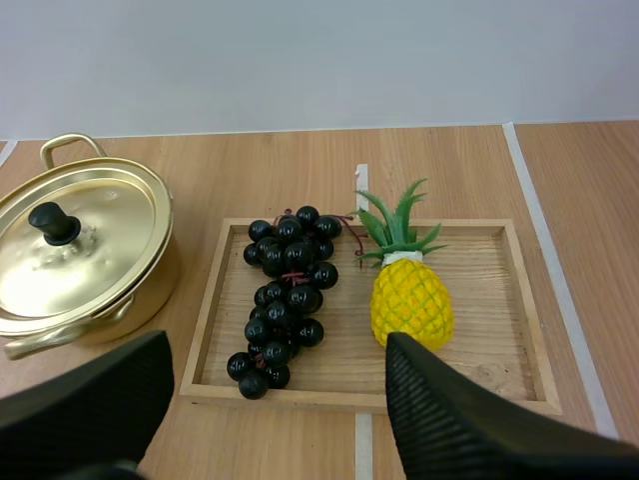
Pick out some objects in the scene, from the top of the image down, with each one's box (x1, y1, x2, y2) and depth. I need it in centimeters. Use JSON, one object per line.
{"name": "gold metal pot", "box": [0, 134, 178, 359], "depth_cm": 29.1}
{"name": "yellow toy pineapple", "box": [356, 179, 454, 351], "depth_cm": 25.6}
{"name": "black grape bunch", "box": [227, 206, 343, 399], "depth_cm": 28.2}
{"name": "wooden tray", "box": [180, 219, 561, 415], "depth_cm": 29.2}

